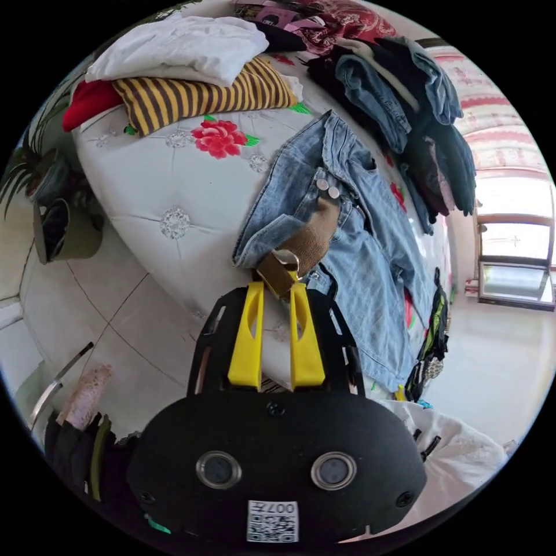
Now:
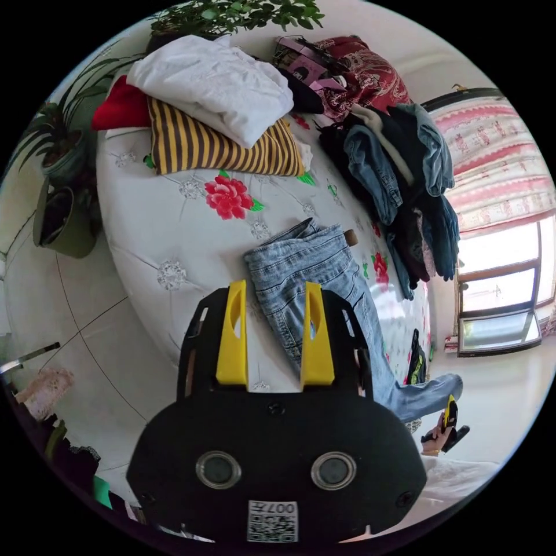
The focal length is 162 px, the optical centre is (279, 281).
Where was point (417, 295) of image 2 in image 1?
[436, 232]
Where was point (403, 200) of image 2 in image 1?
[412, 127]
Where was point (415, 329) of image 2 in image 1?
[436, 268]
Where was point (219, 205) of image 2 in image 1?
[210, 146]
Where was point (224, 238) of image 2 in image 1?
[222, 176]
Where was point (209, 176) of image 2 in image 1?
[194, 124]
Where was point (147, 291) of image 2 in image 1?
[153, 246]
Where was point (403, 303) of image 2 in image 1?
[424, 239]
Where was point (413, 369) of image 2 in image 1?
[435, 309]
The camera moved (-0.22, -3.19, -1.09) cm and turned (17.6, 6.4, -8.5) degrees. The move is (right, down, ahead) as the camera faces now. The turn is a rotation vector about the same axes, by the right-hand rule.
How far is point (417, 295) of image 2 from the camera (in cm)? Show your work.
Match in image 1: (436, 232)
Lens distortion: too large to triangulate
Depth by eye ~ 103.4 cm
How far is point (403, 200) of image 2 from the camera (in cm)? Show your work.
Match in image 1: (412, 127)
Lens distortion: too large to triangulate
Depth by eye ~ 51.2 cm
